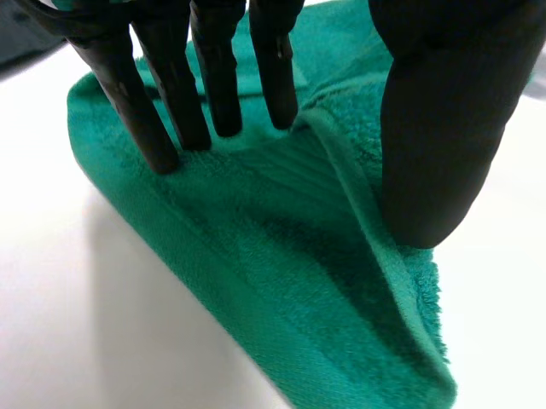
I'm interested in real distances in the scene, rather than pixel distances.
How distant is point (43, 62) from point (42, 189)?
6.35 inches

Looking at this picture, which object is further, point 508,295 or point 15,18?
point 15,18

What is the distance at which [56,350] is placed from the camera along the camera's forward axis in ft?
0.502

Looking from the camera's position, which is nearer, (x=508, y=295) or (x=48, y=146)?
(x=508, y=295)

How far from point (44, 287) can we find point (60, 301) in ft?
0.039

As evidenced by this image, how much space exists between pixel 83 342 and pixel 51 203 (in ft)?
0.268

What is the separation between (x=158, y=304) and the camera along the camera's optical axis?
0.545 feet

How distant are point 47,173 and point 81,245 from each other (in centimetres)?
6.0

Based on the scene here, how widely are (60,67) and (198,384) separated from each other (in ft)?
0.925

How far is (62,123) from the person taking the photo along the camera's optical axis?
227 millimetres

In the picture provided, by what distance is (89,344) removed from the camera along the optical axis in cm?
15.6

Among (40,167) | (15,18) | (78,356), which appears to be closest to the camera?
(78,356)

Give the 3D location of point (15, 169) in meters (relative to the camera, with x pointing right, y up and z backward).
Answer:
(-0.157, 0.023, -0.201)

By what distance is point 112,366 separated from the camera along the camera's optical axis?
0.498 ft

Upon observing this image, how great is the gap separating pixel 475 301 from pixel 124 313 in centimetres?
17.3

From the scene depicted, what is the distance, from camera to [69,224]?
0.600 feet

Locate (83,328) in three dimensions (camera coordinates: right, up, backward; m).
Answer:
(-0.092, -0.058, -0.159)

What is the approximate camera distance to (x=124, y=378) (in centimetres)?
14.9

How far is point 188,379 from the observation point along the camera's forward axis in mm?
151

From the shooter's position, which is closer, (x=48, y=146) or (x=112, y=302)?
(x=112, y=302)

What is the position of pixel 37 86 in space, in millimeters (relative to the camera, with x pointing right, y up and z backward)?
(-187, 96, -263)

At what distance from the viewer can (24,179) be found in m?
0.198

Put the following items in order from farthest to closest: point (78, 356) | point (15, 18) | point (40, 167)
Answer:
point (15, 18)
point (40, 167)
point (78, 356)
